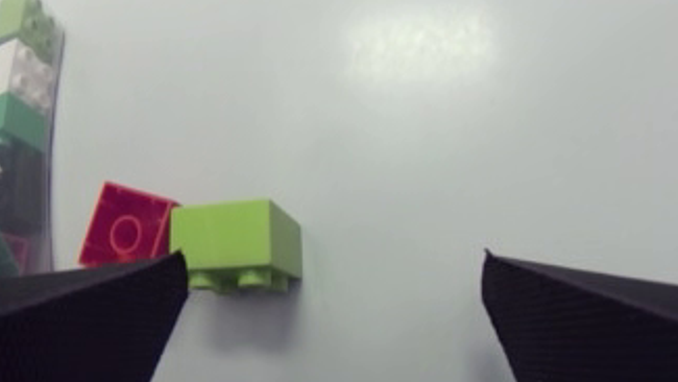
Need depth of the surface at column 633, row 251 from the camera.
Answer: About 133 millimetres.
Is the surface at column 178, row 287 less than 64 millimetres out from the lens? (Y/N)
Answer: N.
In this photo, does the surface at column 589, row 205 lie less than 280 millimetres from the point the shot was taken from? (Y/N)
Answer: Y.
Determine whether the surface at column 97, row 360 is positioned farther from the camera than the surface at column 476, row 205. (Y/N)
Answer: N.
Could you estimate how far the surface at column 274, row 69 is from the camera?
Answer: About 181 millimetres.
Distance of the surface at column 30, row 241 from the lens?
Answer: About 165 millimetres.
